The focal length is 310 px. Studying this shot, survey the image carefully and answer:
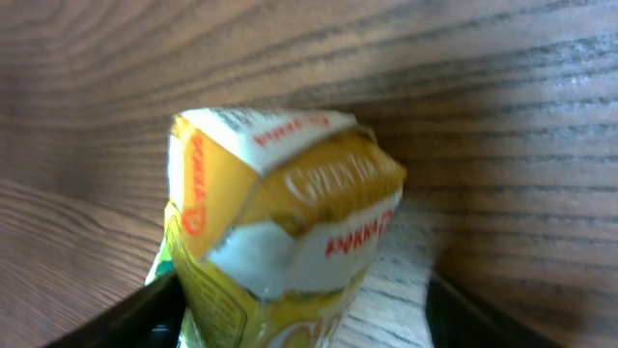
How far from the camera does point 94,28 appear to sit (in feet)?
0.476

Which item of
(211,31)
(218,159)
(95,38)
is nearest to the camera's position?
(218,159)

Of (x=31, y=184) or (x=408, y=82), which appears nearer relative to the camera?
(x=408, y=82)

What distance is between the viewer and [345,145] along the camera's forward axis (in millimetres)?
74

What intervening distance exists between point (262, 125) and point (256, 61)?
0.173 ft

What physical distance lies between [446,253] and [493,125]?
0.039 meters

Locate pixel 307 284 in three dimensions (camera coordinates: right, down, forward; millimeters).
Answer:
(0, 24, 66)

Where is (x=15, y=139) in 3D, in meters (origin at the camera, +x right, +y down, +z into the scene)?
(-0.180, -0.020, 0.192)

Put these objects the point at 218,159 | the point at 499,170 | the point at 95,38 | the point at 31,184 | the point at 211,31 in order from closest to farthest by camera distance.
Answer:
the point at 218,159 → the point at 499,170 → the point at 211,31 → the point at 95,38 → the point at 31,184

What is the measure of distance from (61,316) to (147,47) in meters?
0.187

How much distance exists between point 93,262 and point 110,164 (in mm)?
63

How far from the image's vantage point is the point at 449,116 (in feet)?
0.286

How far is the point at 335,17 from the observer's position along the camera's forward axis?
3.79 inches

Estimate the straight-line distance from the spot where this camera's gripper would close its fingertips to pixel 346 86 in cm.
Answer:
6.3

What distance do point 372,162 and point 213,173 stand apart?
3.7 centimetres

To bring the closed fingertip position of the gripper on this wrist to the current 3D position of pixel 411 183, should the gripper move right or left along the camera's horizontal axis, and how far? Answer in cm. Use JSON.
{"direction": "right", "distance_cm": 3.2}

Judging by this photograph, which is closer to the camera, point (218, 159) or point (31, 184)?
point (218, 159)

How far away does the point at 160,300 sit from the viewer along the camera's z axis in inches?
3.08

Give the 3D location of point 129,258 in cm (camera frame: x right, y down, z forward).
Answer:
(-9.1, 4.5, 16.1)

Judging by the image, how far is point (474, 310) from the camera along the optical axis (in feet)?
0.228

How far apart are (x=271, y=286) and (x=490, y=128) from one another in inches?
2.72

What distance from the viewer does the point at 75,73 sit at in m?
0.156

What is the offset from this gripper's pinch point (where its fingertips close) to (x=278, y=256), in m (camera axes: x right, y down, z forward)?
(-0.005, -0.019, -0.036)

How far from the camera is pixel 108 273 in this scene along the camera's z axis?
0.171 metres

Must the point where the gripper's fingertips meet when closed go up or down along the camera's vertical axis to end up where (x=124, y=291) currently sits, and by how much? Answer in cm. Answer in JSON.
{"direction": "down", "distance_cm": 2.9}

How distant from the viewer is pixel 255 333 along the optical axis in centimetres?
6.7

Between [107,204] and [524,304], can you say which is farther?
[107,204]
